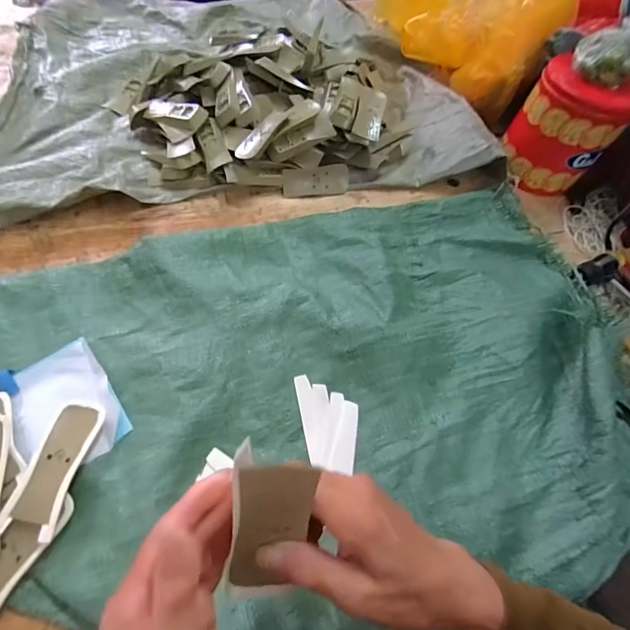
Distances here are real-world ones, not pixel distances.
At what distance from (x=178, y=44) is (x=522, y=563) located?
3.465ft

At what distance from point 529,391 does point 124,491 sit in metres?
0.458

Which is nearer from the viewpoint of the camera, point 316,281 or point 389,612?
point 389,612

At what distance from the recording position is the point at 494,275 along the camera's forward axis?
1.890ft

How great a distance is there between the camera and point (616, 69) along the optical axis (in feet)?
1.855

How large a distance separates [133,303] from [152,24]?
753 millimetres

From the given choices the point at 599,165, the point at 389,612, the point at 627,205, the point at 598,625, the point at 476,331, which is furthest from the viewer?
the point at 599,165

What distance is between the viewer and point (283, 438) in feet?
1.405

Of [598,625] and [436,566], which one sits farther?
[598,625]

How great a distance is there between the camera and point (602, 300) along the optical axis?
565mm

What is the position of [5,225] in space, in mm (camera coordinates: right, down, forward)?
(-435, -126, 500)

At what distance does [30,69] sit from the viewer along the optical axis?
24.96 inches

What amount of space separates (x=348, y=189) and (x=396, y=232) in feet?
0.378

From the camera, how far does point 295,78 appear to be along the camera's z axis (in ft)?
2.027

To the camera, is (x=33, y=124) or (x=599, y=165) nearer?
(x=33, y=124)

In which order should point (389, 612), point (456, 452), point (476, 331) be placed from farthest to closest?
point (476, 331)
point (456, 452)
point (389, 612)

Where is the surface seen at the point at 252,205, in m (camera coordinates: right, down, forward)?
(-0.102, -0.175, 0.593)

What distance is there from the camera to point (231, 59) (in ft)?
1.984

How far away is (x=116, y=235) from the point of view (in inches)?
20.66

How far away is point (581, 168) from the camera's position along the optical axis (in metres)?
0.653

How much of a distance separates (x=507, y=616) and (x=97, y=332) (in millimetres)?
457

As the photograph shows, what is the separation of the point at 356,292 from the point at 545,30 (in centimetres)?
58.2

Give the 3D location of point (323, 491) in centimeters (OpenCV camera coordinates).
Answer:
(0.3, 10.3, 23.6)
